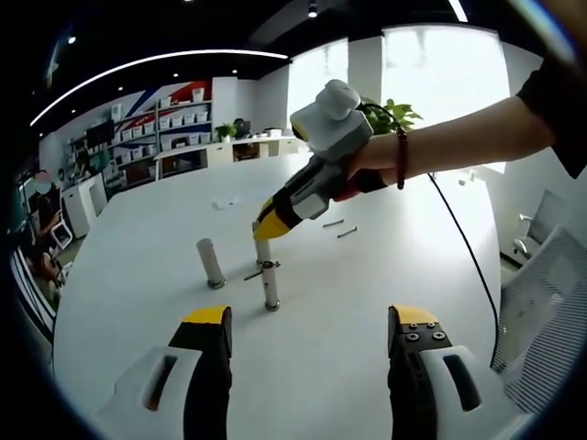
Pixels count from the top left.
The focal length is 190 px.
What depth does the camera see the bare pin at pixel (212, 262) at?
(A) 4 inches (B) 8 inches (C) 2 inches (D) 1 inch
B
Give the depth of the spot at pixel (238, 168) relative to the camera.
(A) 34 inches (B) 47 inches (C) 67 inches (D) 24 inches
A
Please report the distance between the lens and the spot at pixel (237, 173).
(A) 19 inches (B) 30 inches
B
